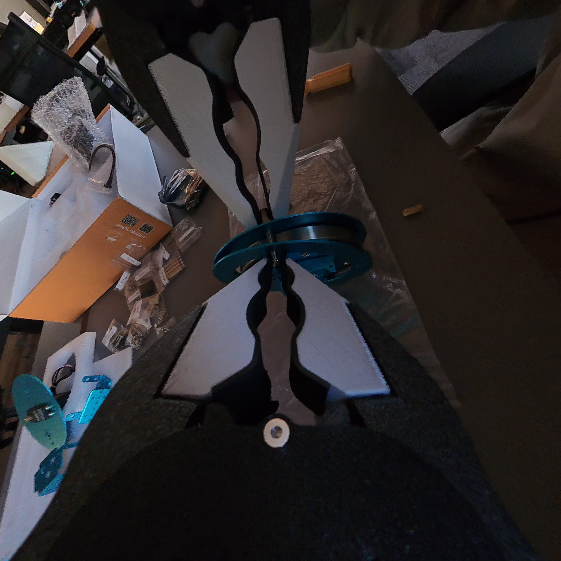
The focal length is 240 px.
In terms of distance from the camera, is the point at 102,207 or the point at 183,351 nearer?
the point at 183,351

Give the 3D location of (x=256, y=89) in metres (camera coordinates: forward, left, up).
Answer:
(0.116, 0.012, 0.094)

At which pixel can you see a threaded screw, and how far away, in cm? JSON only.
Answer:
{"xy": [274, 255], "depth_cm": 13.6}

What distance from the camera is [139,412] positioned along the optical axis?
5.9 cm

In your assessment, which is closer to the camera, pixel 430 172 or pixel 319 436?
pixel 319 436

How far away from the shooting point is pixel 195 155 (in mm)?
127

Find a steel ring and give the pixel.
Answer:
(321, 233)

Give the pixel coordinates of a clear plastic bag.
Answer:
[349, 188]

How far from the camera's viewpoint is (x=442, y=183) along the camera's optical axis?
0.694 feet

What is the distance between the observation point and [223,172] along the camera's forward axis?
0.131 m

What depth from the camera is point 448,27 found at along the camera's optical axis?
0.222 m

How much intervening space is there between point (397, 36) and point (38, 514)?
704 mm

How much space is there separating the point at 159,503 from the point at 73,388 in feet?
1.383

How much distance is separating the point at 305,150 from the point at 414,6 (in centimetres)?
14.6

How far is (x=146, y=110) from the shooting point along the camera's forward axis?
0.387ft

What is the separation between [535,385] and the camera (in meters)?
0.149

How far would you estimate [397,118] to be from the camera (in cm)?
25.3

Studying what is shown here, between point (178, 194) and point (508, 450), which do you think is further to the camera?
point (178, 194)

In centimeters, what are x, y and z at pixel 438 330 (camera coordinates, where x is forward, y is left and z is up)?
(18.0, -12.1, -3.9)

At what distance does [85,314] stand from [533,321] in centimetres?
59.6
